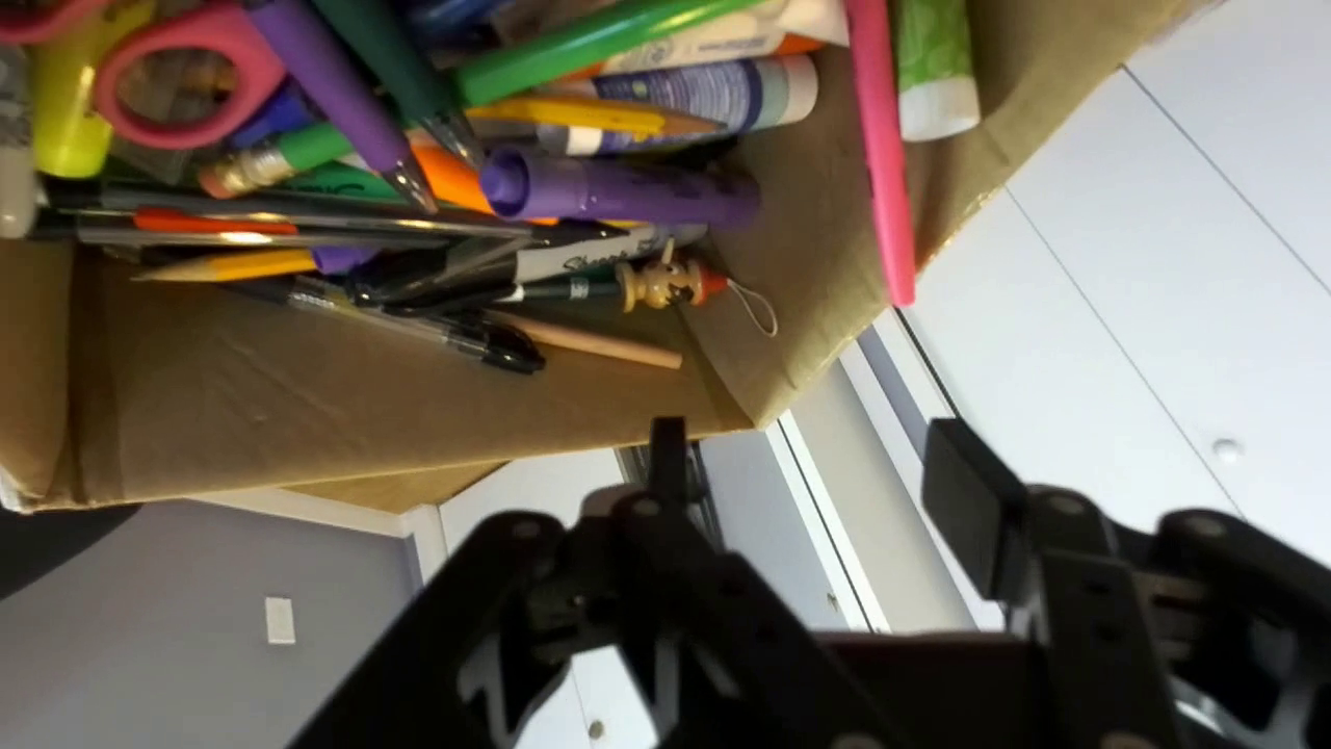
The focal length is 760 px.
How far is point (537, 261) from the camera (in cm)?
25.3
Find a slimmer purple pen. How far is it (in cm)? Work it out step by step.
Pixel: (328, 89)
Opposite edges: (327, 120), (369, 89)
Apparent size = √((369 − 327)² + (120 − 89)²) = 52 px
Physical size ≈ 1.1 cm
Depth = focal length × physical size ÷ apparent size = 760 × 1.1 ÷ 52 = 16.1 cm
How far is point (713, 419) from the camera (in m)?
0.296
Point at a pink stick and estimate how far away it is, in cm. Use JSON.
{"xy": [883, 157], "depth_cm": 18.8}
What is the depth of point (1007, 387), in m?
1.964
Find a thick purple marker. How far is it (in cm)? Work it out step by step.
Pixel: (624, 189)
Opposite edges: (616, 219), (623, 161)
Apparent size = √((623 − 616)² + (219 − 161)²) = 58 px
Physical size ≈ 1.7 cm
Depth = focal length × physical size ÷ apparent size = 760 × 1.7 ÷ 58 = 22.3 cm
